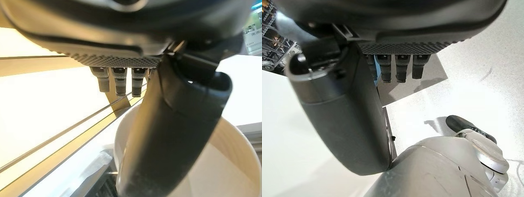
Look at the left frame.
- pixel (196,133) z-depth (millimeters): 60
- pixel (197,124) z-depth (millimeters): 58
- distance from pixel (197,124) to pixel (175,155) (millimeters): 20
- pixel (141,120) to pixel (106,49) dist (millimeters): 40
